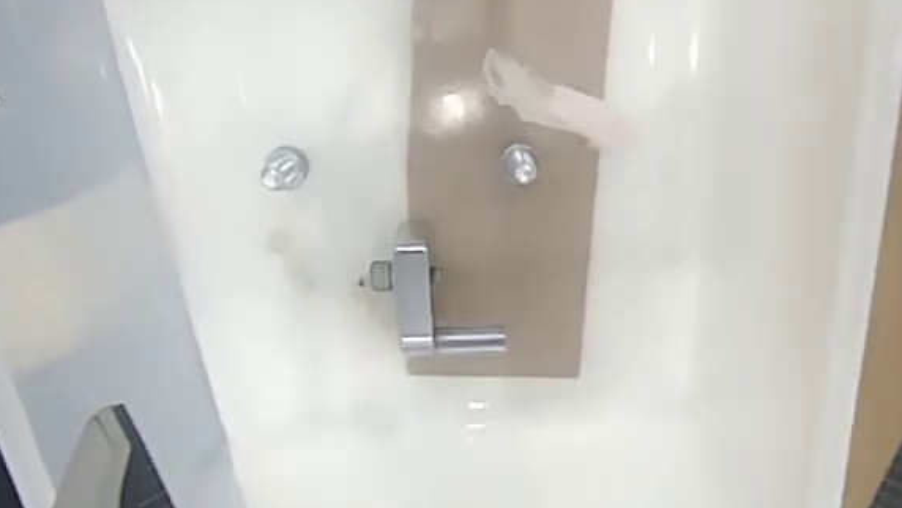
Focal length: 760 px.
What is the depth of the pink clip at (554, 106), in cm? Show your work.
True size ≈ 4.8 cm
Edge pixels: (483, 74), (623, 138)
Size in the image = √((623 − 483)² + (138 − 74)²) = 154 px
Depth = focal length × true size / size in the image = 760 × 4.8 / 154 = 23.7 cm
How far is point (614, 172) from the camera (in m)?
0.242
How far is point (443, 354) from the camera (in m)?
0.266
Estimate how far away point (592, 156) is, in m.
0.240
